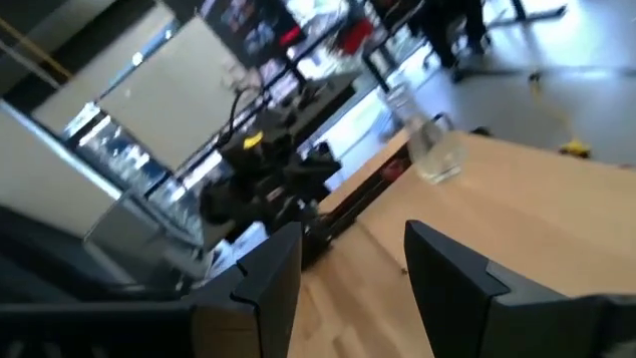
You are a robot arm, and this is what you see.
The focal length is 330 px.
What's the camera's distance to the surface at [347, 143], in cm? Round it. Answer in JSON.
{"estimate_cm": 310}
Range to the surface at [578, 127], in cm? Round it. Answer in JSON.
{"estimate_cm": 159}
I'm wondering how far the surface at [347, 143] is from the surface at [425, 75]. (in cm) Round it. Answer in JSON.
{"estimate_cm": 100}
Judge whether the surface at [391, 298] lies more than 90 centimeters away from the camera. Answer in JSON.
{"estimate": false}
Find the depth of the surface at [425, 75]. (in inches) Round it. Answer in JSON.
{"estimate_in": 122}
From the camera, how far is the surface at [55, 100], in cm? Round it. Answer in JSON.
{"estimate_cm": 299}
